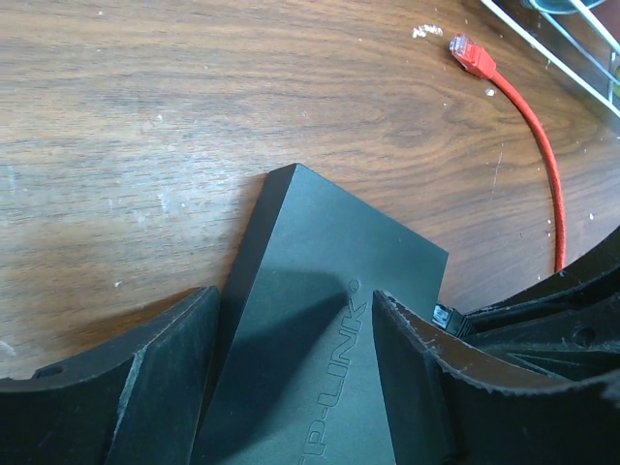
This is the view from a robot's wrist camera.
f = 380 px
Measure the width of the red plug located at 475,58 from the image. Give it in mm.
17 mm
